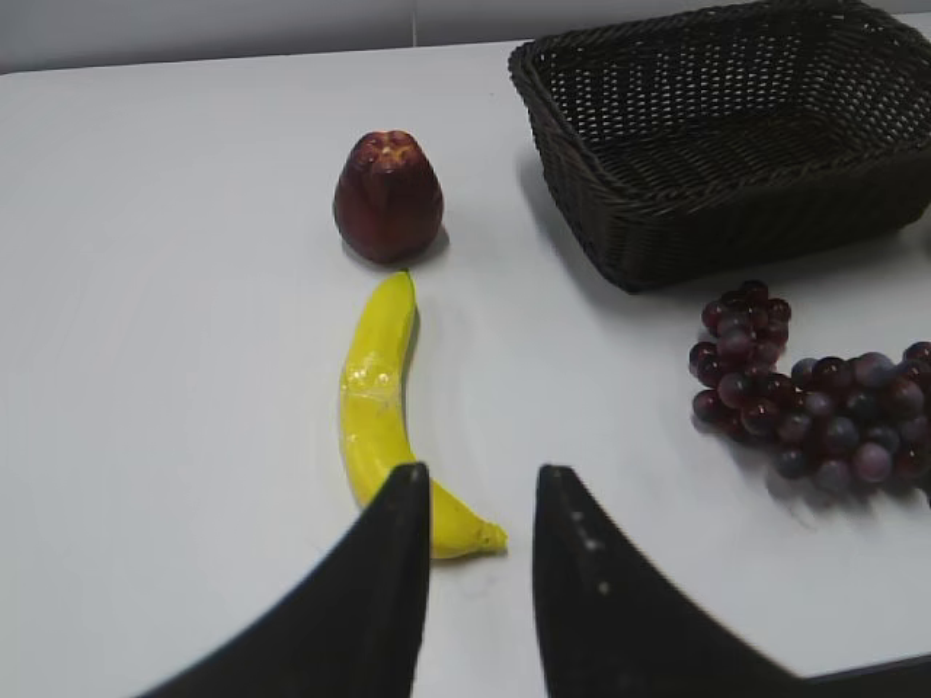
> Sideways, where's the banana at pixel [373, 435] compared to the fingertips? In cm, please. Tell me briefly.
Probably 5.3 cm left.
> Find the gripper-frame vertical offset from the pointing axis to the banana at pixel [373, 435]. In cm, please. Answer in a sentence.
The gripper should go 10.7 cm down.
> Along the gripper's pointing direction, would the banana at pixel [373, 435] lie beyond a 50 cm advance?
No.
